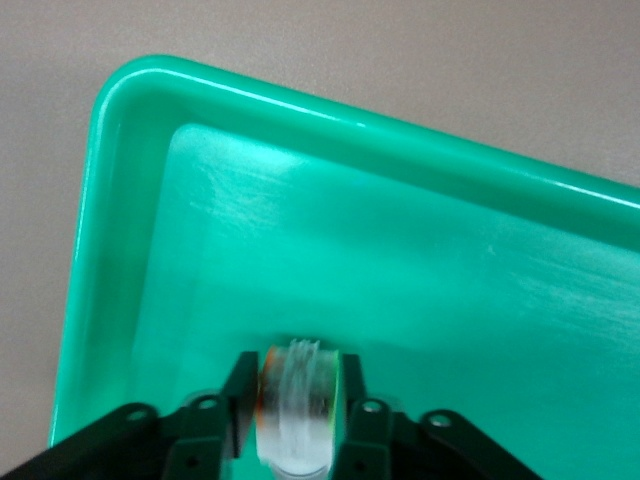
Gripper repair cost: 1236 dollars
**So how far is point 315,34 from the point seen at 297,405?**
I'd say 14.5 cm.

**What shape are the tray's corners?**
Rounded

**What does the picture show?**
A black gripper holds a whitish, roughly cylindrical object over a shiny green tray on a plain greyish-beige surface.

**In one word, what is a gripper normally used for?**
Grasping

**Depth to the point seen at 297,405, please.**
The camera is 14.4 cm from the point seen at 297,405.

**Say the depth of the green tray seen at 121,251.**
About 17.0 cm.

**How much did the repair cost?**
The repair cost 1236 dollars.

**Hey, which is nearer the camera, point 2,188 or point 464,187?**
Point 464,187, it seems.

